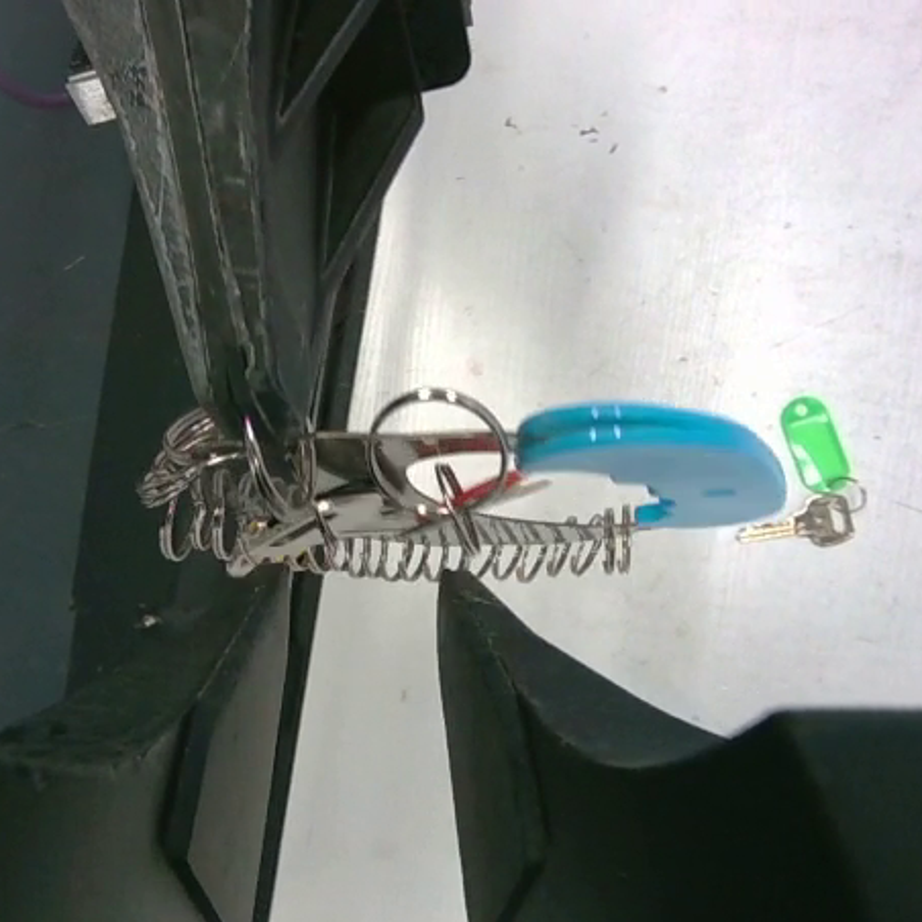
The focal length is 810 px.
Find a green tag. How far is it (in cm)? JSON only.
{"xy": [814, 443], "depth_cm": 39.7}
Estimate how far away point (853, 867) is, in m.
0.030
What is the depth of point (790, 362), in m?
0.402
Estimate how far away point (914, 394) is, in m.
0.387
